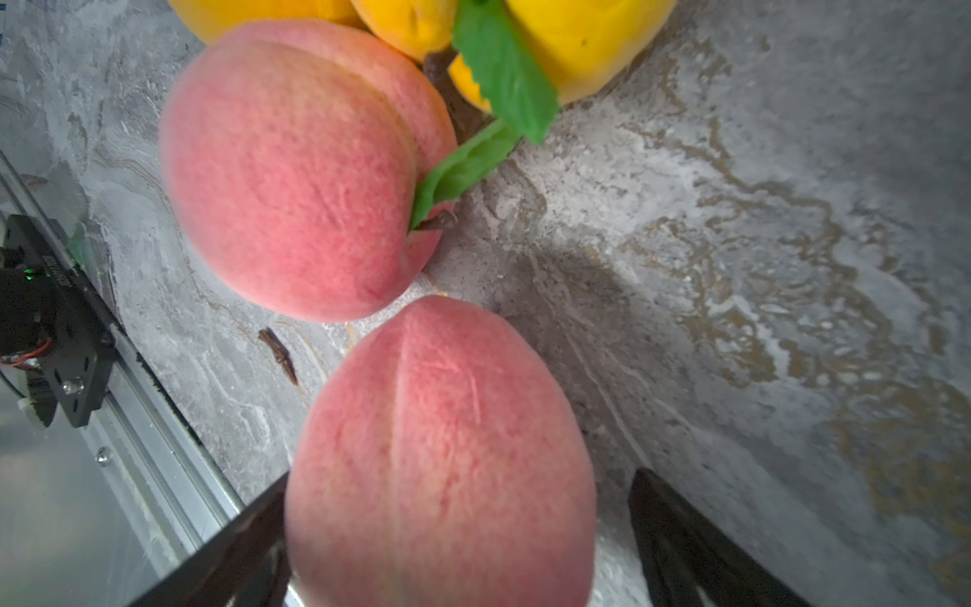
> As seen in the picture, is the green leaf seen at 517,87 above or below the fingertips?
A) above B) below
A) above
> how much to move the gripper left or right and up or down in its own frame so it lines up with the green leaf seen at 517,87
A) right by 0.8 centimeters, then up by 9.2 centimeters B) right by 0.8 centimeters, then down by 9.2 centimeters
A) right by 0.8 centimeters, then up by 9.2 centimeters
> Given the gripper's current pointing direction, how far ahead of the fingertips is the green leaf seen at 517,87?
0.9 centimeters
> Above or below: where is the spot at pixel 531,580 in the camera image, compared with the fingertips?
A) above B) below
B) below
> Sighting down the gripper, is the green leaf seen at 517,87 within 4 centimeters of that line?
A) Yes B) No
B) No
